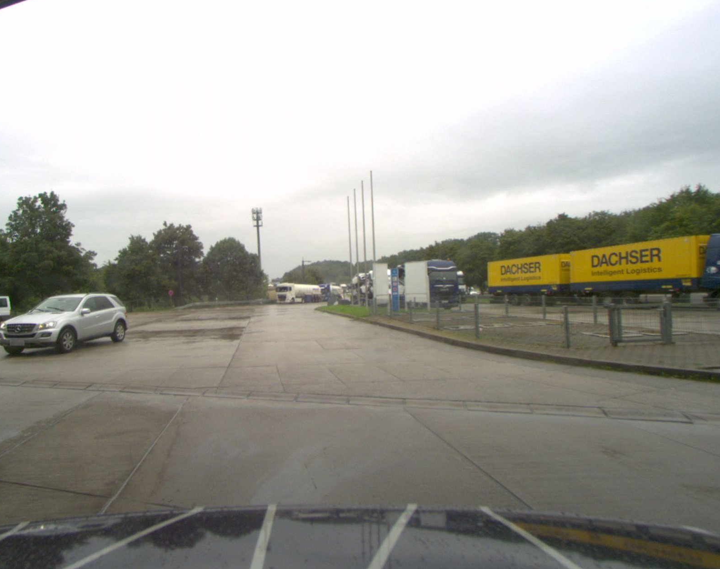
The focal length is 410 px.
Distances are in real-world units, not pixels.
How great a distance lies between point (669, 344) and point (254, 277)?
189 feet

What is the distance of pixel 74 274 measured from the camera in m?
38.9

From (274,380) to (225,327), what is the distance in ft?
45.3

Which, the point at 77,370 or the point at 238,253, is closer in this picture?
the point at 77,370

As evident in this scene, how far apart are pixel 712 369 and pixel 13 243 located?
4724 centimetres

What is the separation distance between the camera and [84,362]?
949 centimetres

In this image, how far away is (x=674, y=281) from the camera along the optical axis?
26.9m

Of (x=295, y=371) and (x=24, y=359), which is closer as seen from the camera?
(x=295, y=371)

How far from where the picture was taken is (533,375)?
8518 millimetres

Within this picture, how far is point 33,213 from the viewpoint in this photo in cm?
3557

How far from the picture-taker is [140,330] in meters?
18.7

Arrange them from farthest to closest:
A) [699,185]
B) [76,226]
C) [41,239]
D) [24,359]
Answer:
1. [699,185]
2. [76,226]
3. [41,239]
4. [24,359]

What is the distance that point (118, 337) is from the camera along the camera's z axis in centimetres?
1301

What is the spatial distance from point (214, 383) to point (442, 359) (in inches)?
218

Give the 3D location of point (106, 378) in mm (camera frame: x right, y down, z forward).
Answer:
(-5228, 1926, 7583)

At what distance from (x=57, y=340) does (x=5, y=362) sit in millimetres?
1429

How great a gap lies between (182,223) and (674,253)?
175 feet

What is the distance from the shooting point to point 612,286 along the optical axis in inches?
1195

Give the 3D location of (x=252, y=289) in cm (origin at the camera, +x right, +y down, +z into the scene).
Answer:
(-1835, 92, 6712)

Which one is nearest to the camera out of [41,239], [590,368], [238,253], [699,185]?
[590,368]

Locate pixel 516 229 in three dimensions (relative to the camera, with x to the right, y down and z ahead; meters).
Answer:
(20.99, -7.75, 64.77)

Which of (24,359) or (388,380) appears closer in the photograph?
(388,380)

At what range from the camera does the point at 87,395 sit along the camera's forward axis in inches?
248
